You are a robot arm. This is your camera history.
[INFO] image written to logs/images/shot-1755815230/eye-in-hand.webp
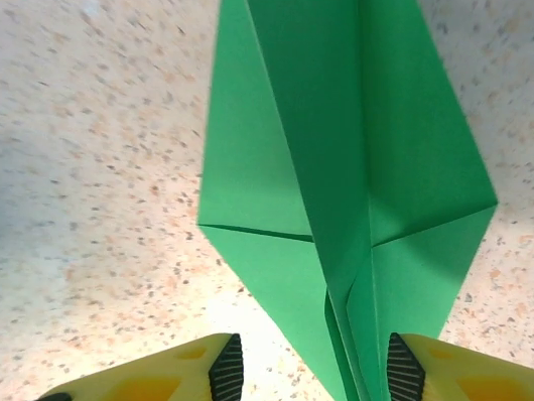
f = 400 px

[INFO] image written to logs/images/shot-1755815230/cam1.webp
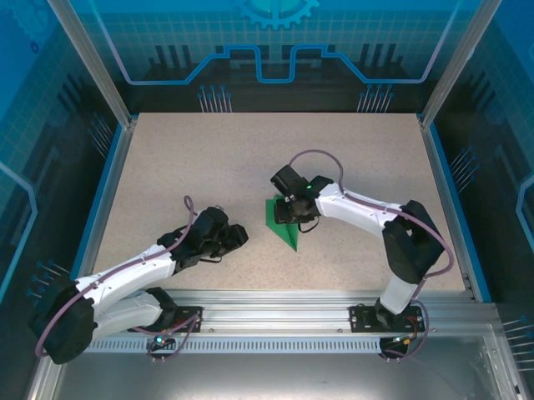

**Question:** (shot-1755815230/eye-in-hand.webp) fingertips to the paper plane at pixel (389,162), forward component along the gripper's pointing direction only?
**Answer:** 0.062 m more.

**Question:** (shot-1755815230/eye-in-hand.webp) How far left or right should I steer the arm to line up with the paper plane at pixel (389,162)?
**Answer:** It comes to 0.026 m right.

